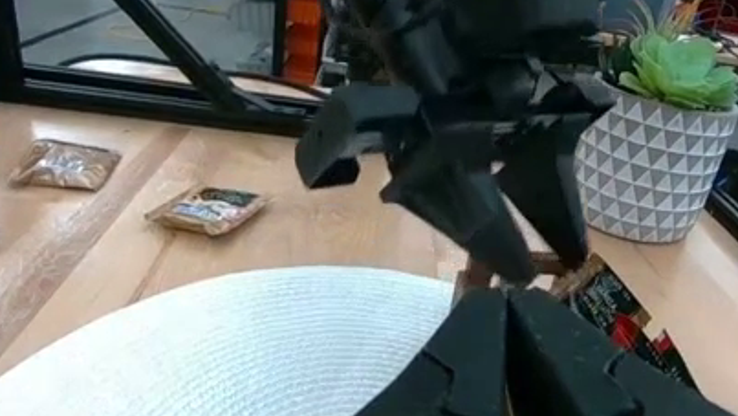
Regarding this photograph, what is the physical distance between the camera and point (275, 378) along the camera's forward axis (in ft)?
1.061

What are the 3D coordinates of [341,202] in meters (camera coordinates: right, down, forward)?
(-0.021, -0.005, 0.512)

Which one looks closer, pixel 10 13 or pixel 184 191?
pixel 184 191

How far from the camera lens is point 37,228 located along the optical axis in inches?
16.90

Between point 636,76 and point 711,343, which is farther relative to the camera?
point 636,76

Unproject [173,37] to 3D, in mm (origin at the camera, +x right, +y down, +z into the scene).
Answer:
(-186, -165, 594)

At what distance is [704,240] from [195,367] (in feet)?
1.494

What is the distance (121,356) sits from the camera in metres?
0.330

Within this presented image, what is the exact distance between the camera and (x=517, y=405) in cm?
8.8

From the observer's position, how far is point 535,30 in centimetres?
24.1

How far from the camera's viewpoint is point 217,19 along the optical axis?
3563 millimetres

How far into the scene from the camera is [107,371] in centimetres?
32.0

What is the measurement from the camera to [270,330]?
0.357 meters

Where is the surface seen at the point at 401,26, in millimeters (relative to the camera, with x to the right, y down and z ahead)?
(16, -86, 279)

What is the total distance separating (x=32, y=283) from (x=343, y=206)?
22.4cm

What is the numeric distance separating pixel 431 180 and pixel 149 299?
0.662 feet

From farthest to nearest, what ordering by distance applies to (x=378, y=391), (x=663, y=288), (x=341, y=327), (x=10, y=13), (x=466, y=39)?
(x=10, y=13) > (x=663, y=288) > (x=341, y=327) > (x=378, y=391) > (x=466, y=39)

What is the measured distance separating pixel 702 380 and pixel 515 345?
1.114 feet

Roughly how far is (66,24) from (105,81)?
3158 millimetres

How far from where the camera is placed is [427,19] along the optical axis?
276mm

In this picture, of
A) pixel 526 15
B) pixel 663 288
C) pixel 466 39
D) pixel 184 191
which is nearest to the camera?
pixel 526 15

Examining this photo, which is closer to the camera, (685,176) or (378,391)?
(378,391)

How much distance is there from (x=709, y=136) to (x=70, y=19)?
12.086 ft
